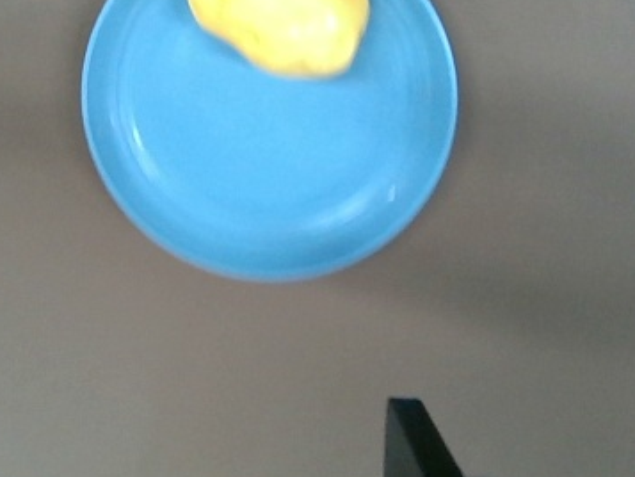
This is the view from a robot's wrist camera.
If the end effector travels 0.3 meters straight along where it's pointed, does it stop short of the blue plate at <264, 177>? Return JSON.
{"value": false}
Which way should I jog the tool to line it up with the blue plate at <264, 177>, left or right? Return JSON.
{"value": "right"}
